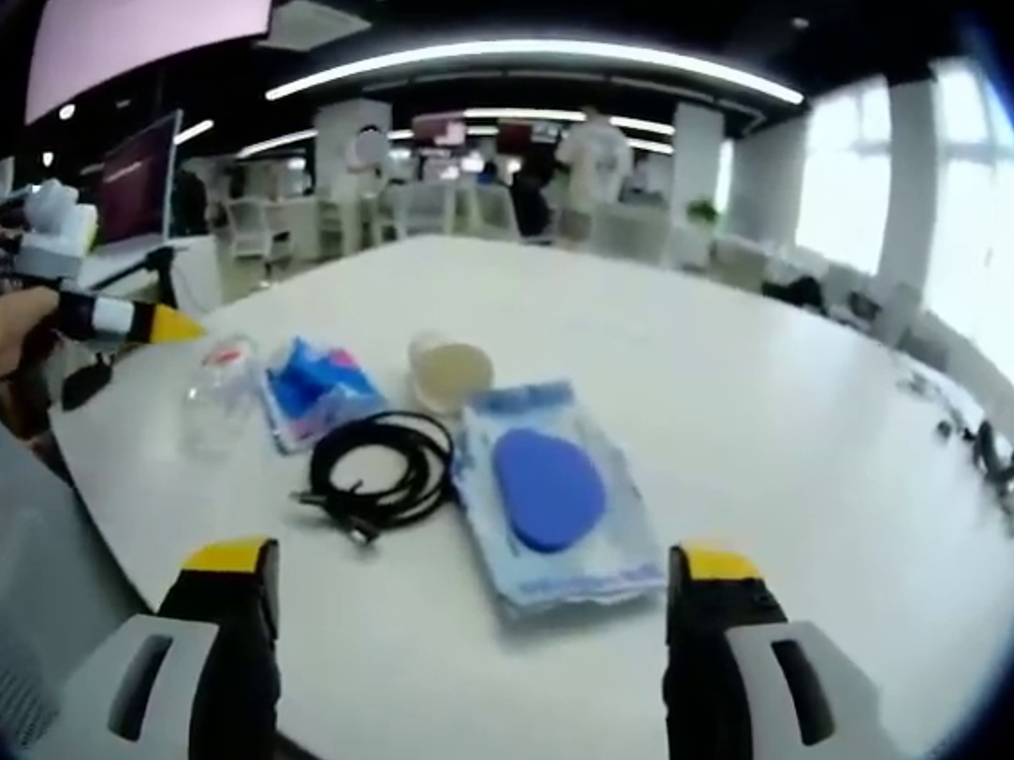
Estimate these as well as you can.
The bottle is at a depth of 353 mm.
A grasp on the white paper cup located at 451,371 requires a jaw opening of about 71 mm.
